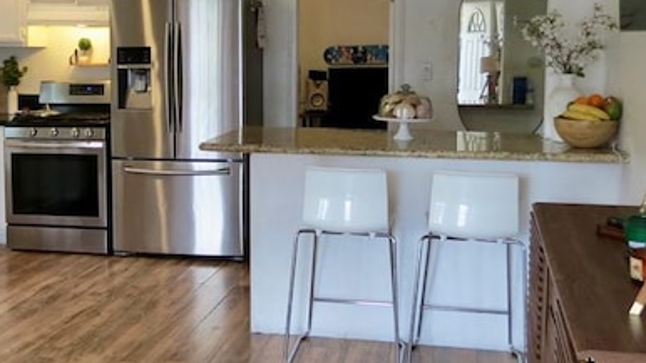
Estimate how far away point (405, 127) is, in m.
3.748
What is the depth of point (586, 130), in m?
3.381
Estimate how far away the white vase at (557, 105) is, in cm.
377.0
